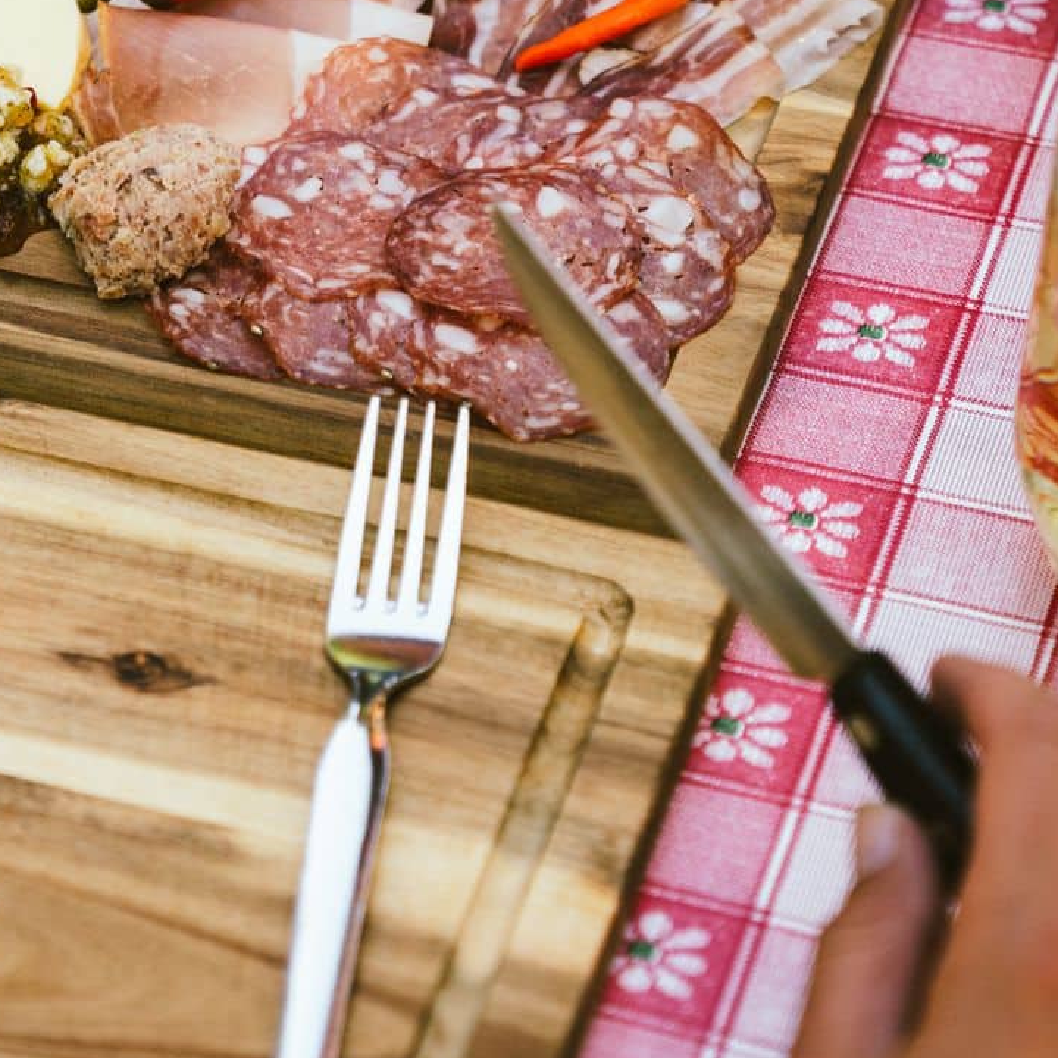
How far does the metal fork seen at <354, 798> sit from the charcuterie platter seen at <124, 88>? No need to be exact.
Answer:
0.23 m.
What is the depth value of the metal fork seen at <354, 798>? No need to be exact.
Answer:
0.79 m.
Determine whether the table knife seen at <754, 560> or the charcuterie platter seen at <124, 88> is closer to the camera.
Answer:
The table knife.
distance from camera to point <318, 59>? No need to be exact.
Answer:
0.98 m.
